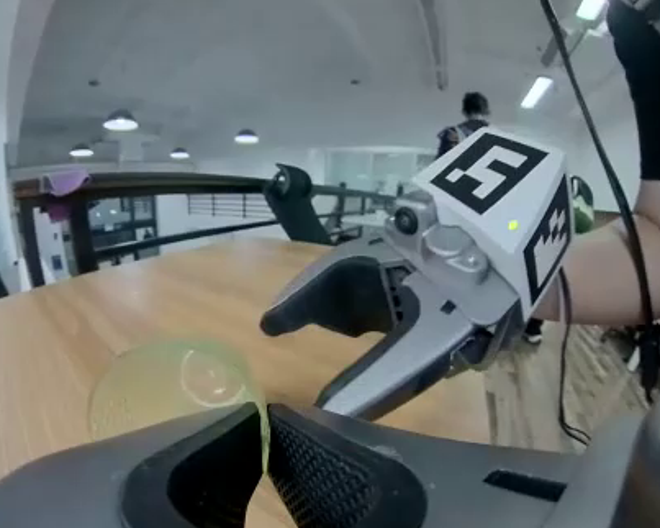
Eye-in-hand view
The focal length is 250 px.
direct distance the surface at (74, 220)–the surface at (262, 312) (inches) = 26
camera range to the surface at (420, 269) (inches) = 6
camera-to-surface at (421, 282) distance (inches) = 6
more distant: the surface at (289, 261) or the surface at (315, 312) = surface at (289, 261)
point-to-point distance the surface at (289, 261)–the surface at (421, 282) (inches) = 23
